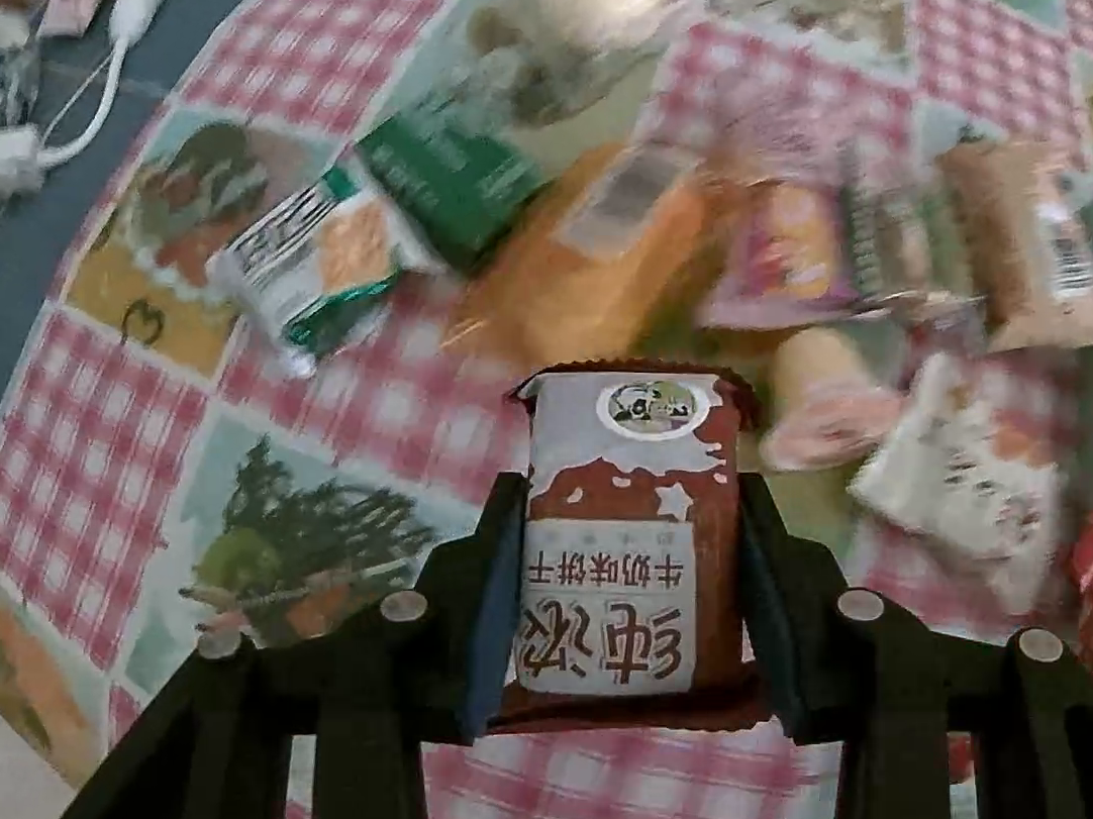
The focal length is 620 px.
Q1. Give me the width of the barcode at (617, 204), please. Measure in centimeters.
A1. Roughly 2.0cm.

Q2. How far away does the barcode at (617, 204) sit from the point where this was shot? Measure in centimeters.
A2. Roughly 18.8cm.

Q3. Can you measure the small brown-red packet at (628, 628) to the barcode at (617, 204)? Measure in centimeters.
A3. Roughly 13.1cm.

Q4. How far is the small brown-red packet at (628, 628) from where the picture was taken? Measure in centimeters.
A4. Roughly 8.9cm.

